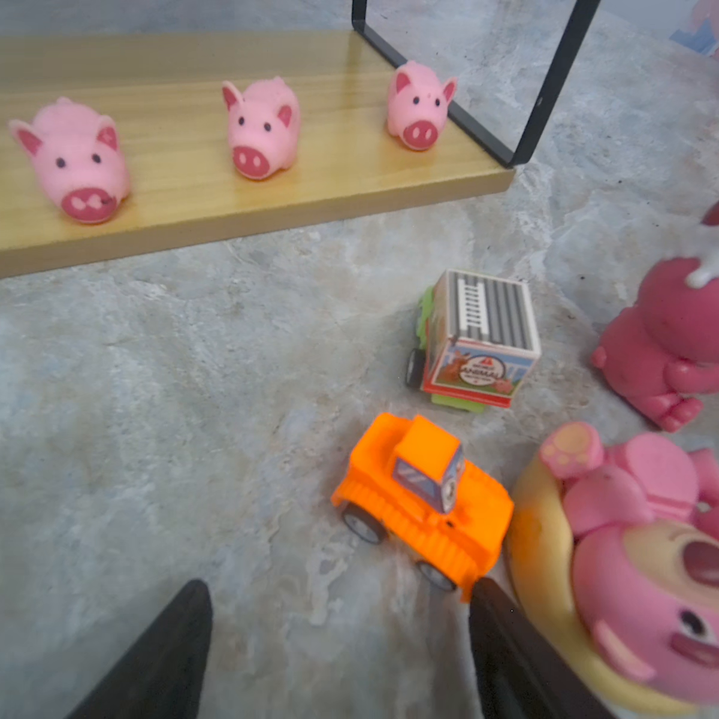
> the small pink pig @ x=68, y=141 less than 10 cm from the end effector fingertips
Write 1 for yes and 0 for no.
0
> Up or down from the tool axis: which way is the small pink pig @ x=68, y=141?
Shift up.
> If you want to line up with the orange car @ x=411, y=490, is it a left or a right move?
Right, as far as I can tell.
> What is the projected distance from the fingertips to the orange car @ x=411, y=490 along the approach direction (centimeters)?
1.3 cm from the fingertips.
